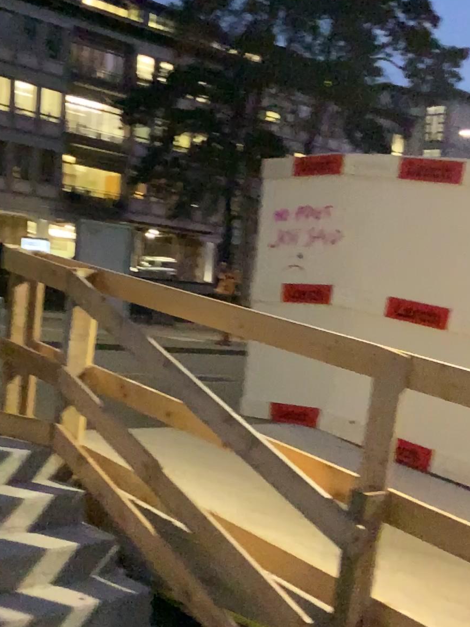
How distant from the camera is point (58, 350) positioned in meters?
4.56

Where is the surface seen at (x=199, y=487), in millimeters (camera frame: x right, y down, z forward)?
(-158, 781, 3798)

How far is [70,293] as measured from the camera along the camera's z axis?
432cm

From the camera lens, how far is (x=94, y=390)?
4.28 metres

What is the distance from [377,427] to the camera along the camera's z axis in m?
3.18

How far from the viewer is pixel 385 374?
10.4 feet

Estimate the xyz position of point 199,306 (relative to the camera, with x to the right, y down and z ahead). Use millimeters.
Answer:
(-159, -33, 3836)

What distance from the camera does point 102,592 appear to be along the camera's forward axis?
3.78m

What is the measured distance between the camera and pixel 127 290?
423 cm

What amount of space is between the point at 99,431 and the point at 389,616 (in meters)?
1.70

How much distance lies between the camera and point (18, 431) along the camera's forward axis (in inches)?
180

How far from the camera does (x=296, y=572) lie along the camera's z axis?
3556 millimetres

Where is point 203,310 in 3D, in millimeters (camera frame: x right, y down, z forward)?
(-139, -14, 3791)
